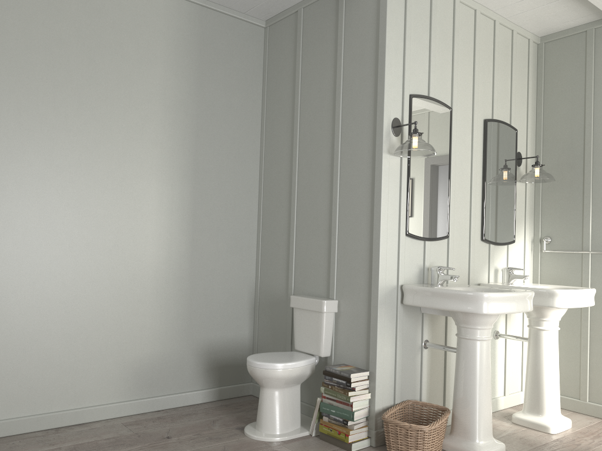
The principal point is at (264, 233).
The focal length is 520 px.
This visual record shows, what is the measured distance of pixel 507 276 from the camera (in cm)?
357

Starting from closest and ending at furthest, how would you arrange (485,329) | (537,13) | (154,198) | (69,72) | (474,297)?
1. (474,297)
2. (485,329)
3. (69,72)
4. (154,198)
5. (537,13)

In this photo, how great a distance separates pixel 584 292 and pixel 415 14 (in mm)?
1983

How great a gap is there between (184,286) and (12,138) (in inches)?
54.1

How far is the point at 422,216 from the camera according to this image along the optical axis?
3.12 meters

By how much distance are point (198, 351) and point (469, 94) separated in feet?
8.24

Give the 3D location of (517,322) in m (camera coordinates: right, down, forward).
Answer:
(1.85, 0.65, 3.82)

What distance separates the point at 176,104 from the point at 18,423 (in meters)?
2.14

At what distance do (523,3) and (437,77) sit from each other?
2.95 ft

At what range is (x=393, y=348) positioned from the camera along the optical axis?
117 inches

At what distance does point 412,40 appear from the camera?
3.10 m

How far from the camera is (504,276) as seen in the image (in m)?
3.59

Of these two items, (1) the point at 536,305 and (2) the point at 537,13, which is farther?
(2) the point at 537,13

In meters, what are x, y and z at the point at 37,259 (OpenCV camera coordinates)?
(-1.28, 0.15, 2.94)

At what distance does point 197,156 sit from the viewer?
11.7 feet

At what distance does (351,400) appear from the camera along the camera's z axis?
2.79 meters

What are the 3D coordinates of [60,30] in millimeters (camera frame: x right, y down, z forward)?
(-1184, -1181, 3014)

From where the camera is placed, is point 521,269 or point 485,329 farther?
point 521,269

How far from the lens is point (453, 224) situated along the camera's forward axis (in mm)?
3320

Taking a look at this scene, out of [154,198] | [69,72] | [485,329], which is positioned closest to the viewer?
[485,329]

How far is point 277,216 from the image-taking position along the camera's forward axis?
368 cm

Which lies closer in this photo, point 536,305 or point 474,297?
point 474,297

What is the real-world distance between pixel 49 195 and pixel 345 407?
2.05m
